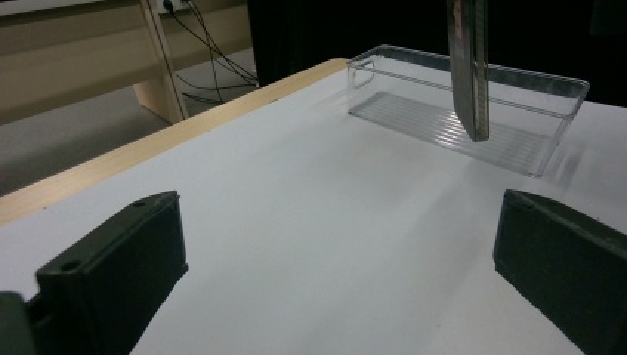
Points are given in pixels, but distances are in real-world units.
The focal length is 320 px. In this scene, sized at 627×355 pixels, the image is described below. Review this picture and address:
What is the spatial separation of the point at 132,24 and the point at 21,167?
0.906 meters

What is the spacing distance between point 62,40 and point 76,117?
88.5 cm

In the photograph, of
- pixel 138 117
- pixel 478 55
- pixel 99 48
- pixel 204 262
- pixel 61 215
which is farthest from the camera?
pixel 138 117

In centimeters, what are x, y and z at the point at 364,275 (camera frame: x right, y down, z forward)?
(4.0, 7.7, 25.2)

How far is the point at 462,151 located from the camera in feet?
1.227

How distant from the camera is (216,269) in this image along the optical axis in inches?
10.28

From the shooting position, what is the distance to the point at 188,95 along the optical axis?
2060 mm

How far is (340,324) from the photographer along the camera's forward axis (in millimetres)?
222

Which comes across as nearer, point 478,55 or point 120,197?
point 478,55

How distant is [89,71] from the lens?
1362 millimetres

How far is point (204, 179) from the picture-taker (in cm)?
35.5

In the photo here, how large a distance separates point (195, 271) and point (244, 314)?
0.194 feet

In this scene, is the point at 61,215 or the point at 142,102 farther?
the point at 142,102

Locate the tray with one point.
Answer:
[531,79]

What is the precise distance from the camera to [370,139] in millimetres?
408

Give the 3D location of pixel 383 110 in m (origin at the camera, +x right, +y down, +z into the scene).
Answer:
(0.095, -0.092, 0.435)

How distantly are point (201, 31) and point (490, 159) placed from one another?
1.615 m

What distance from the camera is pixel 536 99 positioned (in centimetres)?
36.6

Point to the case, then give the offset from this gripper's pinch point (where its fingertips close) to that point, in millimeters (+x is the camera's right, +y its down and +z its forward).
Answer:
(470, 67), offset (99, -84, 106)
